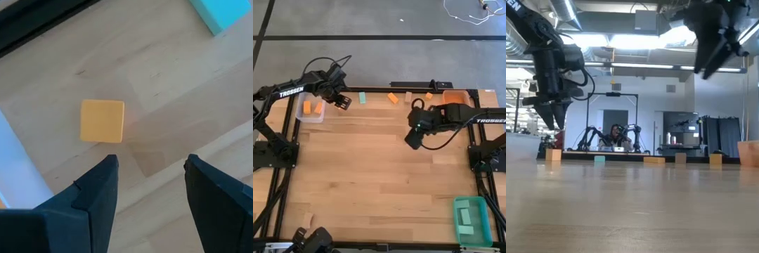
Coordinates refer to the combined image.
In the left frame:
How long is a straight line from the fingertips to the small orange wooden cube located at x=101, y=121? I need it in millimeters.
64 millimeters
